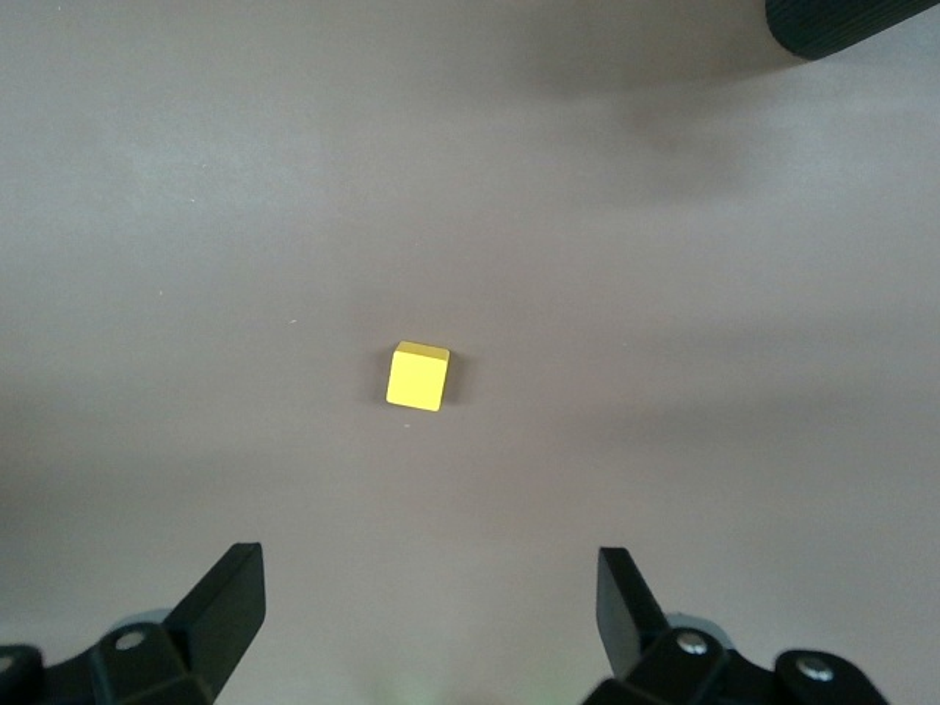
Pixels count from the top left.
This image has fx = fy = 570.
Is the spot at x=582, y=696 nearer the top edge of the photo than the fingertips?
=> no
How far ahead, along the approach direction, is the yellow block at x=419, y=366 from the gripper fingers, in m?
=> 0.357 metres
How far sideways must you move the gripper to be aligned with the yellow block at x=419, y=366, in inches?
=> 1.4 inches to the left
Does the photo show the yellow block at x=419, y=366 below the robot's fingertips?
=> no
